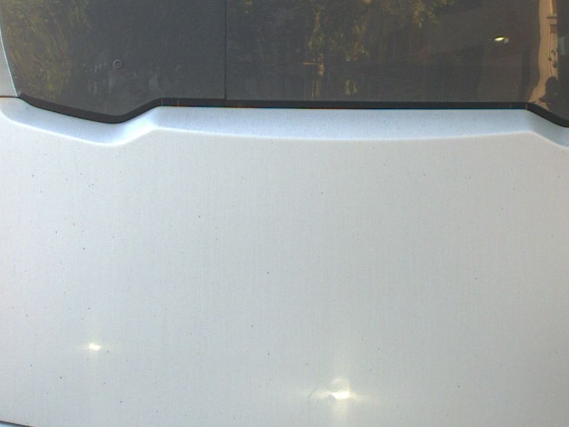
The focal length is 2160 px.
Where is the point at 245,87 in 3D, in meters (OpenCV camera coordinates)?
(-0.11, -0.36, 6.29)

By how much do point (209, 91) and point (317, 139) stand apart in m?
0.34

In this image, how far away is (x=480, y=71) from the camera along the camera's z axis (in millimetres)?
6281

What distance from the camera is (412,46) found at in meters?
6.29

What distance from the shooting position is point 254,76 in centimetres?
627

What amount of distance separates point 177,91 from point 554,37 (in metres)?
1.09

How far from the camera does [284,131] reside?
20.5 ft

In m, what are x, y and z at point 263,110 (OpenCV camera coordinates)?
(-0.06, -0.30, 6.28)

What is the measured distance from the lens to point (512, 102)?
6.28 m

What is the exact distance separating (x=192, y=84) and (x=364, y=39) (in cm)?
53

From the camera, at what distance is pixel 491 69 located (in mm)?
6299

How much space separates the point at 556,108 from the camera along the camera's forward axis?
6311 millimetres

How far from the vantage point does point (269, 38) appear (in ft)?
20.6

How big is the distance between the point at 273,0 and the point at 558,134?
917 millimetres

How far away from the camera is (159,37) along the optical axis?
6.25 metres

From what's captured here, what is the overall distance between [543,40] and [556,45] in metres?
0.04

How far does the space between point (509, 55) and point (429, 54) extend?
24 cm

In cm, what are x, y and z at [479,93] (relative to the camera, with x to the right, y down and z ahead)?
(57, -35, 633)
